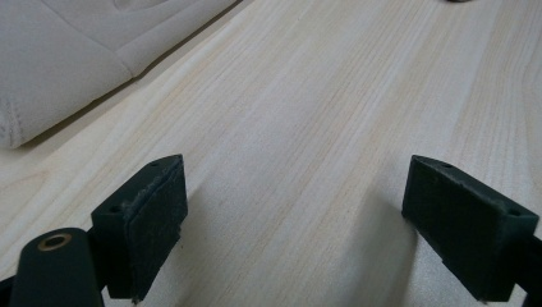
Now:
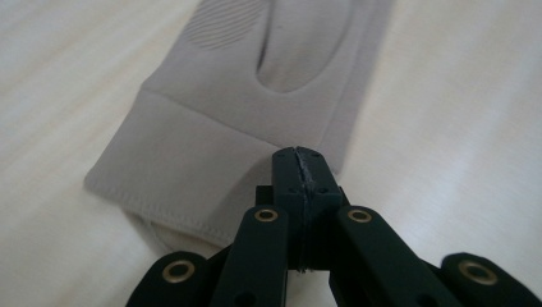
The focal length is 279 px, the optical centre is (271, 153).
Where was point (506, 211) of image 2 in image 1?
hidden
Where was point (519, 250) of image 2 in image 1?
hidden
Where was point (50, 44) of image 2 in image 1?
out of view
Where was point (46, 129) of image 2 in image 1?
out of view
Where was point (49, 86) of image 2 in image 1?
out of view
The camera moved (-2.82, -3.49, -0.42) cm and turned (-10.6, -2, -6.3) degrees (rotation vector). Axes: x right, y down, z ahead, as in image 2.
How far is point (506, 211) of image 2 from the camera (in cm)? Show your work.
Match in image 1: hidden, so can't triangulate
Depth by eye ≈ 11.7 cm
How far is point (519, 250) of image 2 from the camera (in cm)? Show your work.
Match in image 1: hidden, so can't triangulate
Depth by eye ≈ 11.3 cm
